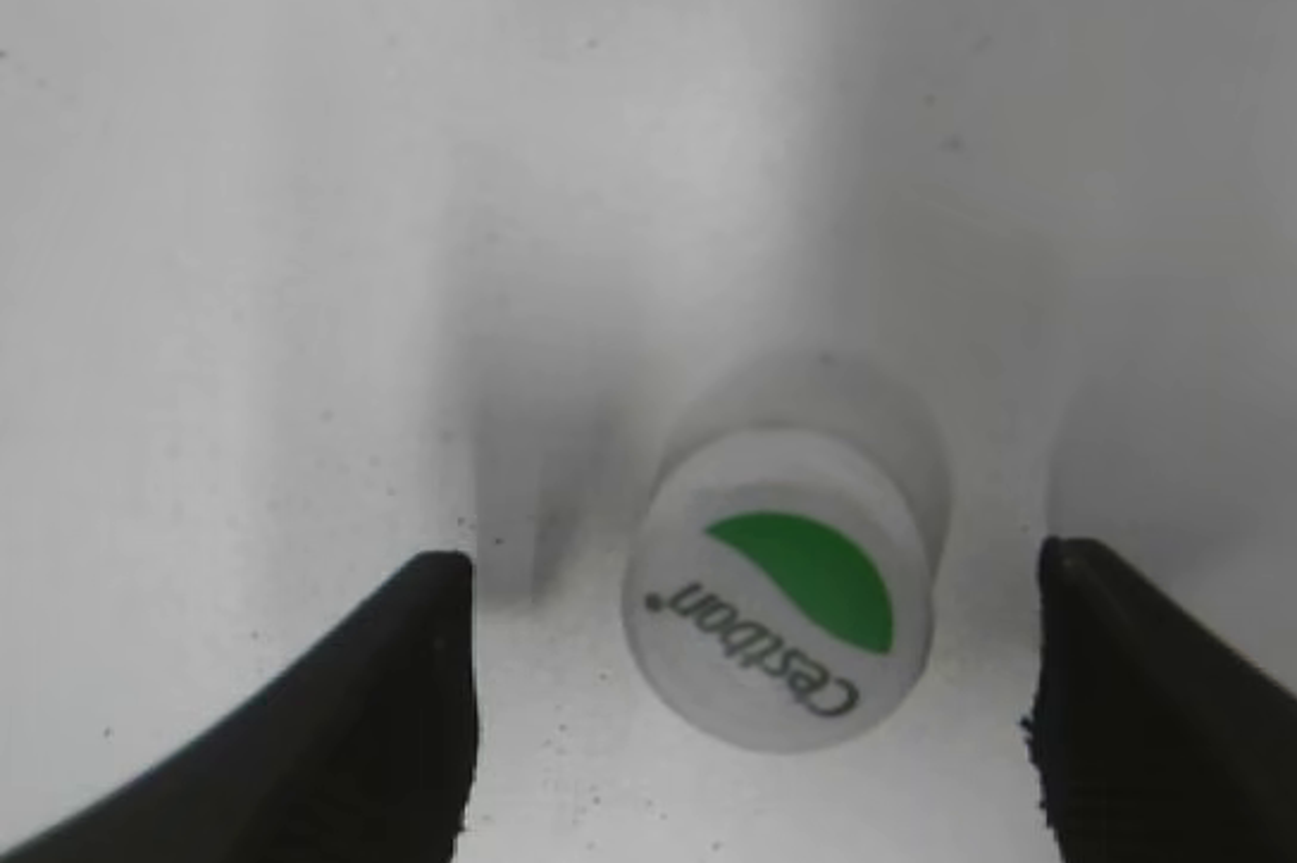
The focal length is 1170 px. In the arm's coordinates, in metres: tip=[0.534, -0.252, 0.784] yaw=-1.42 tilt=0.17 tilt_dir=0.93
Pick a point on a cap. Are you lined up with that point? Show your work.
Cap: pixel (778, 582)
Going straight down, the gripper lands at: (757, 639)
Gap right in the image ≈ 0.004 m
Gap up in the image ≈ 0.011 m
Image right, in the arm's axes = (cos(yaw), sin(yaw)) = (cos(-1.42), sin(-1.42)) = (0.150, -0.989)
Image up, in the arm's axes = (-sin(yaw), cos(yaw)) = (0.989, 0.150)
Move = gap right · image right + gap up · image up = 0.004 · (0.150, -0.989) + 0.011 · (0.989, 0.150) = (0.011, -0.002) m
Goal = tip + move = (0.534, -0.252) + (0.011, -0.002) = (0.545, -0.254) m
Distance to move = √(0.011² + (-0.002)²) = 0.011 m
Lined up (within 0.02 m)? 0.011 < 0.02, so yes
